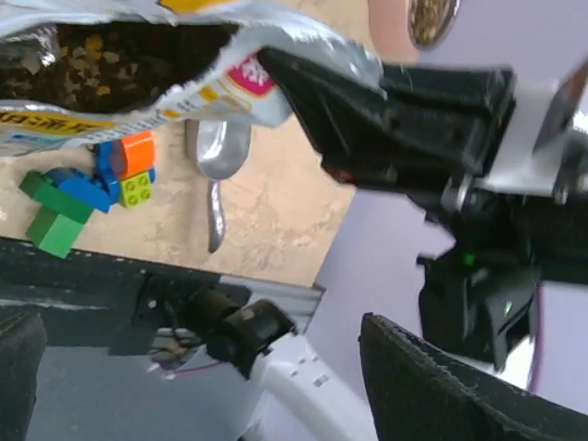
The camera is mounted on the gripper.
### How far away from the viewer does pixel (251, 317) sit? Tell me briefly.
About 24.9 in from the camera.

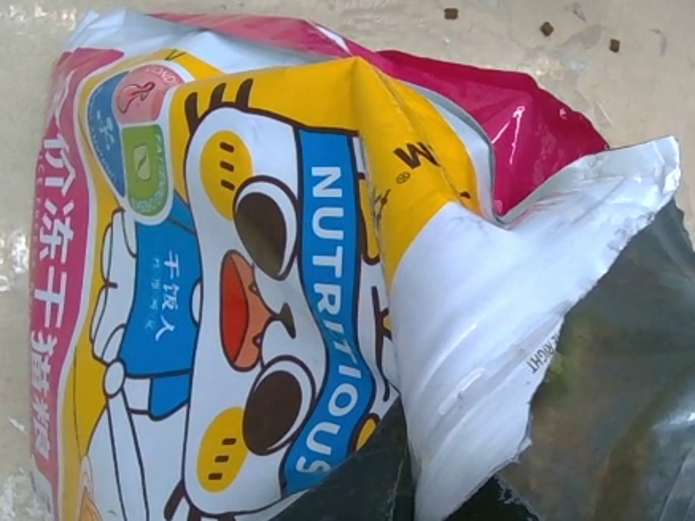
### How far away from the viewer does pixel (23, 347) sit? Tell me briefly.
About 14.9 in from the camera.

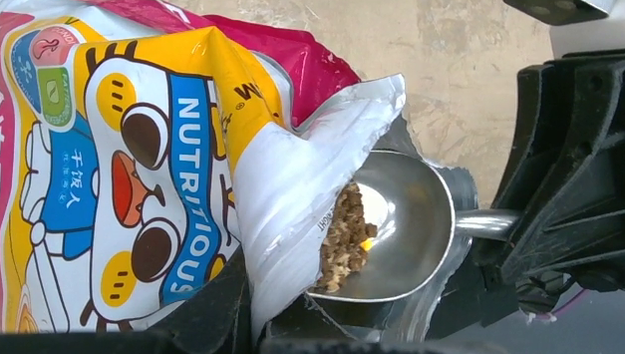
### How far away from the viewer does pixel (368, 217) sit? Tell me briefly.
About 9.7 in from the camera.

